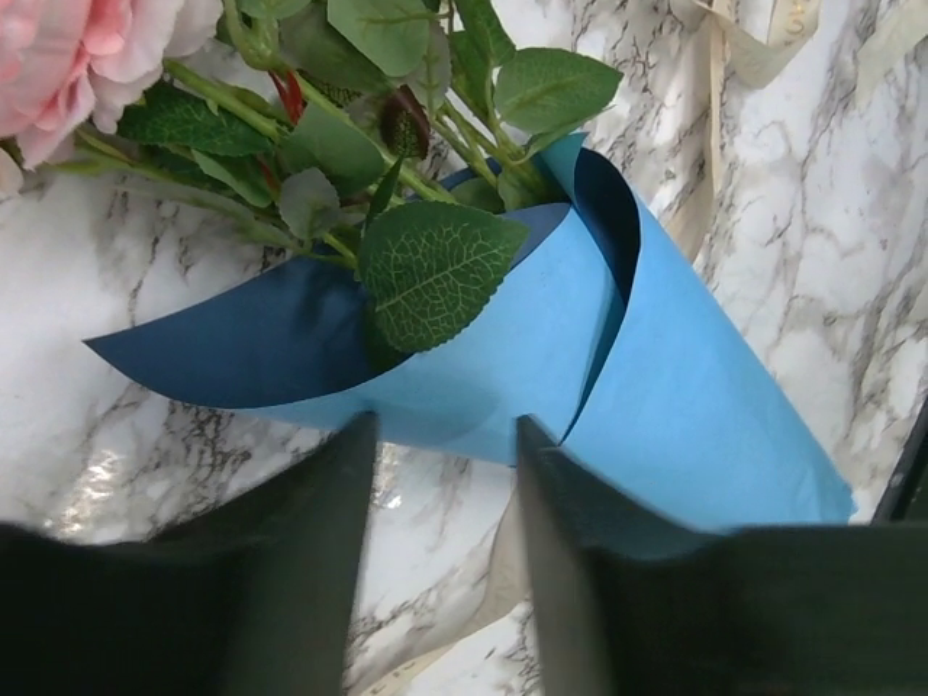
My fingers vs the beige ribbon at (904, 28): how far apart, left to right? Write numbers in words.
right by twenty-eight centimetres

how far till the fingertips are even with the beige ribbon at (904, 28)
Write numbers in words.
thirty centimetres

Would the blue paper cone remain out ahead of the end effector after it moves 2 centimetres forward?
yes

